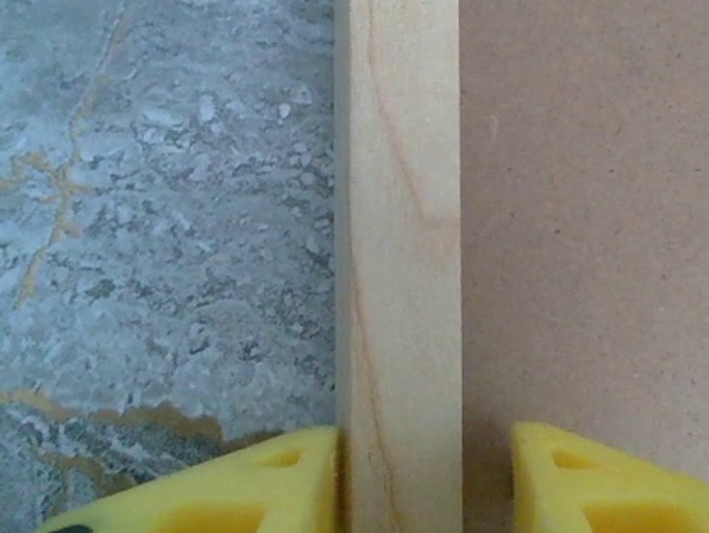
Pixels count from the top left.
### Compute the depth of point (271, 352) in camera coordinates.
Close to 0.099 m.

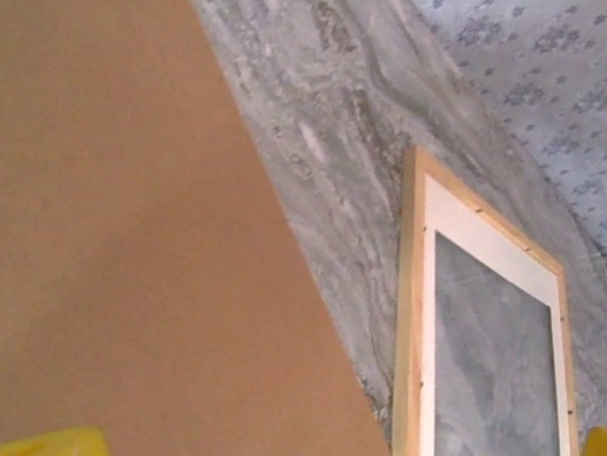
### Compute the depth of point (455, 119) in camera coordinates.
Close to 0.578 m.

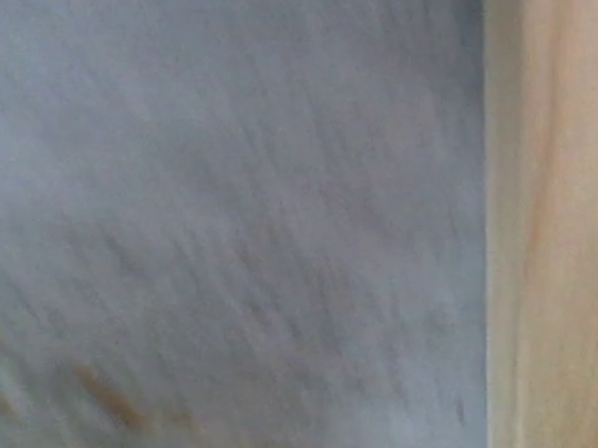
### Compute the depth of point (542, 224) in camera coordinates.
Close to 0.073 m.

